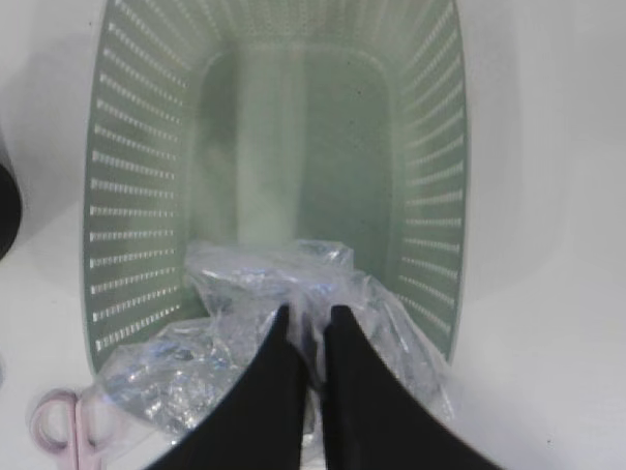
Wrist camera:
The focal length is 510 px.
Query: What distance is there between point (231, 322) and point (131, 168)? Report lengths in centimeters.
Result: Approximately 14 centimeters.
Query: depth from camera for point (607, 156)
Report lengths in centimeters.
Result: Maybe 29 centimeters.
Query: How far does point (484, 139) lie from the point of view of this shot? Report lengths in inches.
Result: The depth is 12 inches.
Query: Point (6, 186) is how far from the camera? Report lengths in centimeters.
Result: It's 29 centimeters away.
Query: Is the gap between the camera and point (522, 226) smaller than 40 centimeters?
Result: yes
